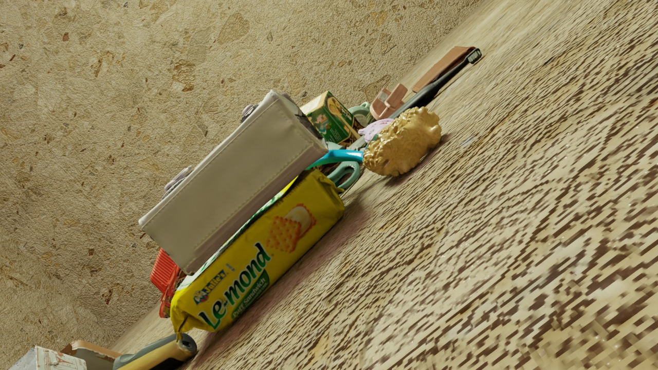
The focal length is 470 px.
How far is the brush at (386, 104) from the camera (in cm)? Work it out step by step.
Opposite edges: (372, 115), (404, 86)
Physical size across the view ≈ 8.6 cm
Size in pixels = √((404 − 372)² + (115 − 86)²) = 43 px
Depth = focal length × physical size / size in pixels = 470 × 8.6 / 43 = 94.0 cm
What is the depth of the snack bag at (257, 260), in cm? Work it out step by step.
Opposite edges: (175, 331), (334, 184)
Physical size across the view ≈ 26.1 cm
Size in pixels = √((334 − 175)² + (331 − 184)²) = 217 px
Depth = focal length × physical size / size in pixels = 470 × 26.1 / 217 = 56.5 cm
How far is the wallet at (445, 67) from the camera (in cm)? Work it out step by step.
Opposite edges: (413, 91), (471, 46)
Physical size across the view ≈ 13.4 cm
Size in pixels = √((471 − 413)² + (91 − 46)²) = 73 px
Depth = focal length × physical size / size in pixels = 470 × 13.4 / 73 = 86.3 cm
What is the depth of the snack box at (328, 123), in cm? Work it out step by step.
Opposite edges: (315, 97), (351, 143)
Physical size across the view ≈ 10.3 cm
Size in pixels = √((351 − 315)² + (143 − 97)²) = 58 px
Depth = focal length × physical size / size in pixels = 470 × 10.3 / 58 = 83.5 cm
